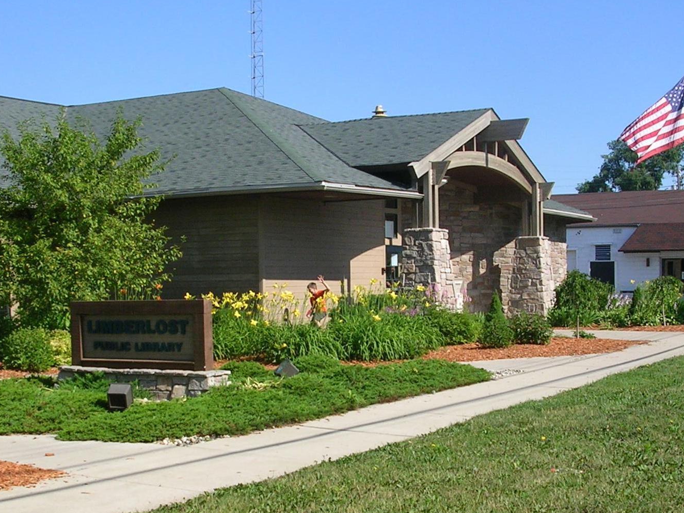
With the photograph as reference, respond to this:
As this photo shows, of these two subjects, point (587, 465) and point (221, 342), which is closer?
point (587, 465)

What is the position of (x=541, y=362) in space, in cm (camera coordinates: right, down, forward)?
(357, 190, 1781)

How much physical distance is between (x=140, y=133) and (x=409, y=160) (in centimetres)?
669

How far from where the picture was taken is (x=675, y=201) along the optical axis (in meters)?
51.0

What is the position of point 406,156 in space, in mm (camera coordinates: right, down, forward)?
(1444, -2252, 22249)

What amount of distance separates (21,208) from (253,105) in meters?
8.77

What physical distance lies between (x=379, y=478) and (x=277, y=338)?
9176 mm

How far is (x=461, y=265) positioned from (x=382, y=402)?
54.7ft

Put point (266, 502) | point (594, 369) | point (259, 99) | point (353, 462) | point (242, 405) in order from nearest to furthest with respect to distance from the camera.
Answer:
point (266, 502), point (353, 462), point (242, 405), point (594, 369), point (259, 99)

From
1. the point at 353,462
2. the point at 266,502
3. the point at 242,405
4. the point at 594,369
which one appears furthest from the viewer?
the point at 594,369

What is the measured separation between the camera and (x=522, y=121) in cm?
2523

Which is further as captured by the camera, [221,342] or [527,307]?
[527,307]

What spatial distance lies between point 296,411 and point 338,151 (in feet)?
41.5

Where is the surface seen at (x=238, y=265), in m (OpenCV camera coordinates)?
(-2.11, 0.17, 20.11)

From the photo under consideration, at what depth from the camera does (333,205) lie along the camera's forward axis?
73.3 feet

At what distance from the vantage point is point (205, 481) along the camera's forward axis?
8.12 m

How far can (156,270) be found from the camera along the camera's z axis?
62.0 feet

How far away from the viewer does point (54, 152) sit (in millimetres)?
16900

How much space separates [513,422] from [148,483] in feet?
13.6

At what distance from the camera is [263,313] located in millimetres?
19315

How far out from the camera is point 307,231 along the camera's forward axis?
2137cm

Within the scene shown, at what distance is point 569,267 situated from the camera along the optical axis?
1899 inches

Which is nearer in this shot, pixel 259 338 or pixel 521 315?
pixel 259 338
